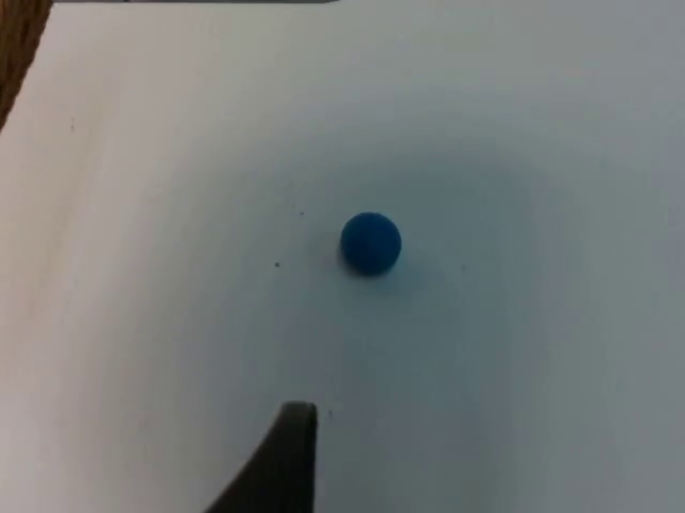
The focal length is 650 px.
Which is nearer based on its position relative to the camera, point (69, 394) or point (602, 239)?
point (69, 394)

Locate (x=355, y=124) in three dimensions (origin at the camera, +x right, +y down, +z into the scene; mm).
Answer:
(12, -125, 540)

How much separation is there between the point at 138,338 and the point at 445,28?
15.25 inches

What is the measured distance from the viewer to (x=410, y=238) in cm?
47.6

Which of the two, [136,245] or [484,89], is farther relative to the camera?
[484,89]

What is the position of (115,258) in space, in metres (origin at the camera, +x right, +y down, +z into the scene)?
(-0.165, -0.012, 0.478)

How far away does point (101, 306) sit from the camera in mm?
457

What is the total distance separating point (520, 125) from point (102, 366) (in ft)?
1.202

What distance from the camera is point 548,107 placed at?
54.0cm

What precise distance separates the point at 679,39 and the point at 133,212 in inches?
19.22

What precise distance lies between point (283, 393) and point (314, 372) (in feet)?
0.080

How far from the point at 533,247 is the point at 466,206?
58 mm

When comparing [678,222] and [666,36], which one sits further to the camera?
[666,36]

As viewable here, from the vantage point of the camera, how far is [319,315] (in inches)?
17.55

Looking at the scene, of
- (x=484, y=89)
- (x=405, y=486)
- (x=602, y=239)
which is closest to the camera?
(x=405, y=486)

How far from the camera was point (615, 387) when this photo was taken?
410 millimetres

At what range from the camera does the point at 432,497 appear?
1.246 ft

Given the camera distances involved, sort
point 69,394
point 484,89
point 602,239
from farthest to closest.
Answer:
point 484,89, point 602,239, point 69,394

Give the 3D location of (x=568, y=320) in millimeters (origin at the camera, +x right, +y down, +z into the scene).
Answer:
(151, 30, 436)

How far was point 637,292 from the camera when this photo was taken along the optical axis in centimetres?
44.4

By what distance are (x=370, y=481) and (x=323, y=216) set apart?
19.9 centimetres

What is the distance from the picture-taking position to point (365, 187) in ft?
1.652

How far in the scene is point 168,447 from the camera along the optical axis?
0.402 metres
